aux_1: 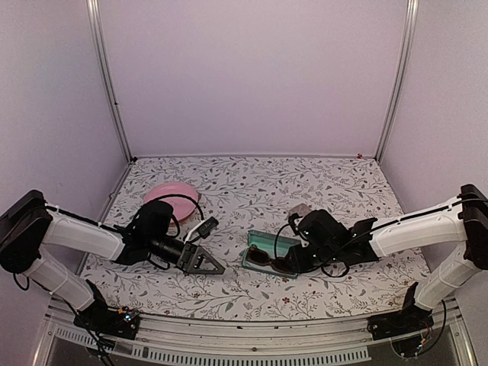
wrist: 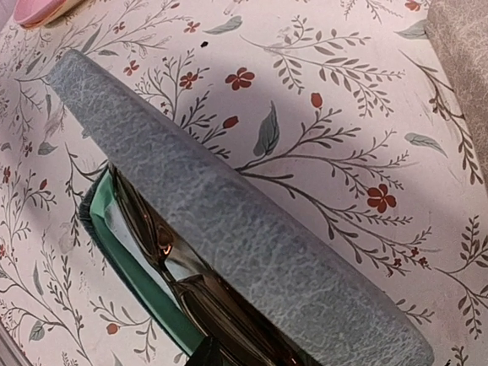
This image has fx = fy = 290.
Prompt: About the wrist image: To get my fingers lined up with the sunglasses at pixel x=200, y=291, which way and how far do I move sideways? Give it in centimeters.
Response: Left by 2.8 cm.

